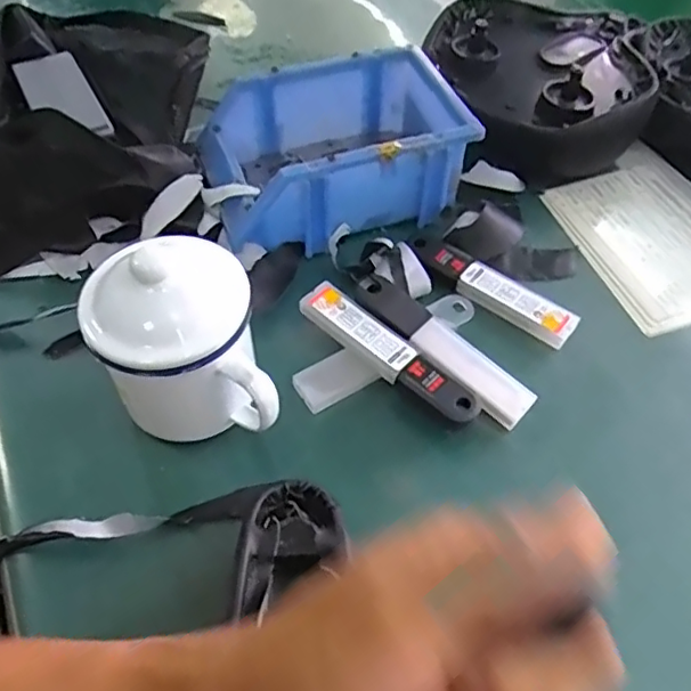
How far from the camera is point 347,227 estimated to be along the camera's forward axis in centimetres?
47.3

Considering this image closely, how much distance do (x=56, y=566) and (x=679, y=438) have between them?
1.153 ft

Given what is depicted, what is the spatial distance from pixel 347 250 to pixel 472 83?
0.635 feet

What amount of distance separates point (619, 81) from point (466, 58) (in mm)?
124

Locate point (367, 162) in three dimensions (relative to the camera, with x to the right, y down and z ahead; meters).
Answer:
(0.015, -0.120, 0.435)

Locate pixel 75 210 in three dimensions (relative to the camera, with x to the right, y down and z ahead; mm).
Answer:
(-186, -93, 456)

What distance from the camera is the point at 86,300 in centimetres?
33.5

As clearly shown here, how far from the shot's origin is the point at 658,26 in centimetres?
58.5

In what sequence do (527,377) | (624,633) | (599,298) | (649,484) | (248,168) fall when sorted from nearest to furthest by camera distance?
(624,633)
(649,484)
(527,377)
(599,298)
(248,168)

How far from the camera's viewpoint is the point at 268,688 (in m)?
0.177

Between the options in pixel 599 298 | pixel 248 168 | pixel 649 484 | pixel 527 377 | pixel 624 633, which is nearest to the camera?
pixel 624 633

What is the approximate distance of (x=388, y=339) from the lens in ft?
1.314

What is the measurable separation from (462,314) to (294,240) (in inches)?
5.04

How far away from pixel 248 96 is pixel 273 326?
18.6 cm

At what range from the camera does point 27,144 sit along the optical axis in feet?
1.538

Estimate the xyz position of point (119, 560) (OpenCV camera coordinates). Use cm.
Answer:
(-11.6, 11.0, 34.0)

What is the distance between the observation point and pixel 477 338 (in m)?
0.422

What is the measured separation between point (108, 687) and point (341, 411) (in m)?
0.222

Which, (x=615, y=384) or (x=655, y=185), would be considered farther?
(x=655, y=185)

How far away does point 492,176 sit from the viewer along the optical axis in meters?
0.523

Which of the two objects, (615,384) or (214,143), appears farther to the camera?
(214,143)

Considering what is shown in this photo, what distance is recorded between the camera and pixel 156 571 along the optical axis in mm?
346

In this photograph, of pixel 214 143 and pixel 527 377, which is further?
pixel 214 143
